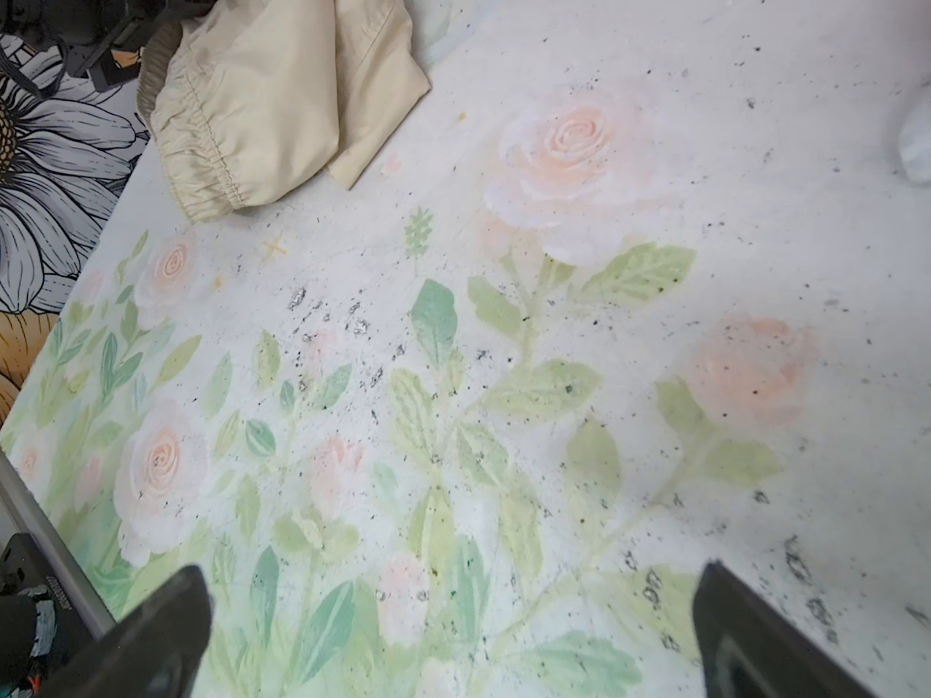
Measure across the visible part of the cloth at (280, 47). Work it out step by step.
Physical span ≈ 18.5 cm
Edges: (195, 21), (424, 93)
Span in the image = √((424 - 195)² + (93 - 21)²) = 240 px
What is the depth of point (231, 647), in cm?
28.6
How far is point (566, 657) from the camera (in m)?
0.20
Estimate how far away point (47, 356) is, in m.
0.53
